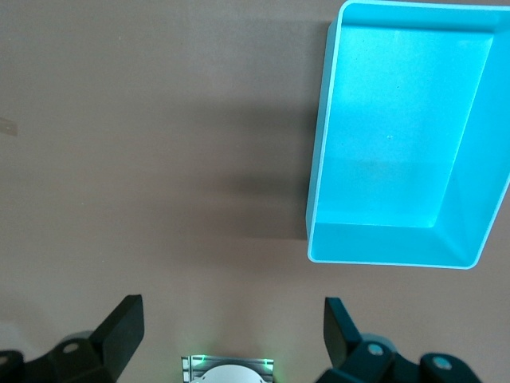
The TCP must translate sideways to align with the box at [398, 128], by 22.4 cm to the right.
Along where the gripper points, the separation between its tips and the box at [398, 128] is 30.8 cm.
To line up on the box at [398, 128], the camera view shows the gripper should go up.
